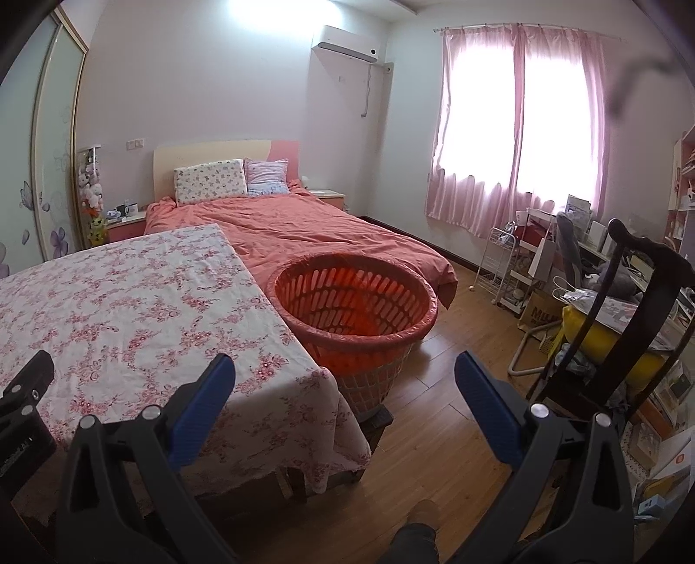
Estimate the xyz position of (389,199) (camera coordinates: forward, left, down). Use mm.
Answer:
(3233, -546, -1063)

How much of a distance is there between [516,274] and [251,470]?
2079mm

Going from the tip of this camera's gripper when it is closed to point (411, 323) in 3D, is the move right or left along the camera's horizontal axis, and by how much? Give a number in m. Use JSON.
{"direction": "right", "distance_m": 0.120}

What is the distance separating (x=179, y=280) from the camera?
1.231 feet

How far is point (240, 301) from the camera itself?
13.69 inches

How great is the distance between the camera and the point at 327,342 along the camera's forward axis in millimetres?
318

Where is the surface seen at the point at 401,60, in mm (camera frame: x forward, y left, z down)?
(2447, -702, -2828)

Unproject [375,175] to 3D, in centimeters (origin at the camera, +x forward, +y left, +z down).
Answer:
(332.0, -38.8, -142.9)

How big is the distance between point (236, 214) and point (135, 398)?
5.954ft

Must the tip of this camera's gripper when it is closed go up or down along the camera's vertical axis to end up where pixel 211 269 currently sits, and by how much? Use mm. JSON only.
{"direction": "up", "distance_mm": 60}

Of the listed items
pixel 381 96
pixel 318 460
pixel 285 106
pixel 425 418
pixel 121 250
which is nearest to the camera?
pixel 318 460

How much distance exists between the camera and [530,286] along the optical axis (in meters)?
1.628

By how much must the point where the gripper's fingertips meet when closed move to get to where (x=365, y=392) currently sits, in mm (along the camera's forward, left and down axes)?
(277, -30, 140)

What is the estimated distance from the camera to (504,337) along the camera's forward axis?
1.533m

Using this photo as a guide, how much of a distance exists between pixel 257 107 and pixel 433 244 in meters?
2.423

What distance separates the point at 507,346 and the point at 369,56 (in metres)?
3.385

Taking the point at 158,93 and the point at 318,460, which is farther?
the point at 158,93

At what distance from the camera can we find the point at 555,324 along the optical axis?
139.4cm

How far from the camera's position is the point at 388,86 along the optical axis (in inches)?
107.89

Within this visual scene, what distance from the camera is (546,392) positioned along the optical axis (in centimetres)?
66.5

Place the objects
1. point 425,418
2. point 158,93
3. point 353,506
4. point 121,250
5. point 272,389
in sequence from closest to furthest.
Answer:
point 272,389 < point 121,250 < point 353,506 < point 425,418 < point 158,93

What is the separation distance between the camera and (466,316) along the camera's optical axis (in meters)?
1.732

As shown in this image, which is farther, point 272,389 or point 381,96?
point 381,96

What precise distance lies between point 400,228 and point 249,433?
318.9 centimetres

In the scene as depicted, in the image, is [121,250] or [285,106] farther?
[285,106]

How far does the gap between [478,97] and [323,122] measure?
1740 millimetres

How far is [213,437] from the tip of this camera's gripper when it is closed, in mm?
176
